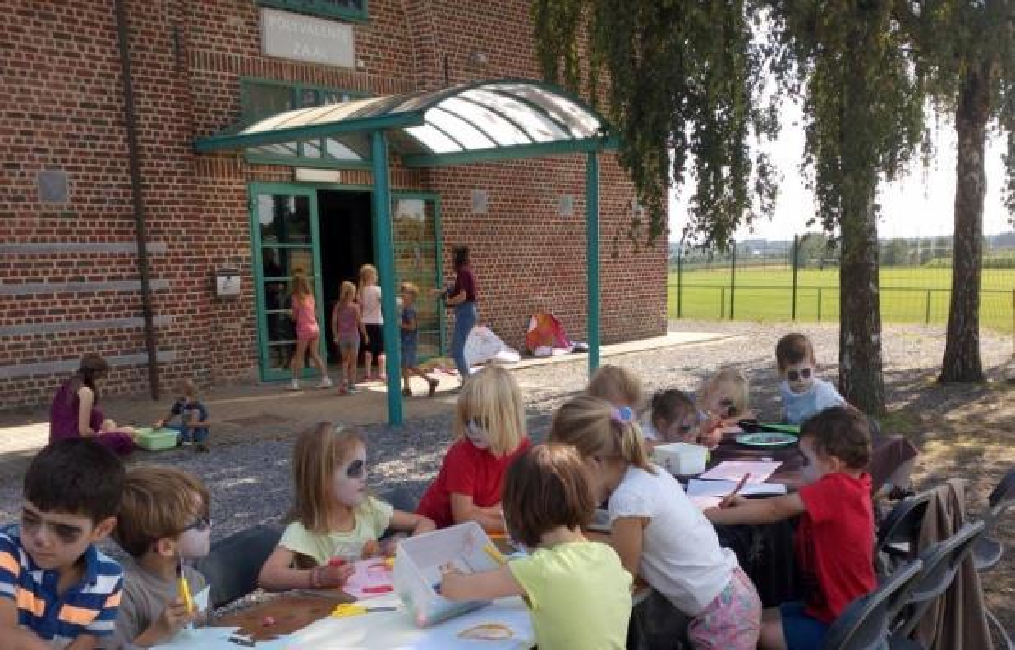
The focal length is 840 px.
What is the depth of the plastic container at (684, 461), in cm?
385.2
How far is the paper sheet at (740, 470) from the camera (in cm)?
385.9
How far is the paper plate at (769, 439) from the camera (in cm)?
444.9
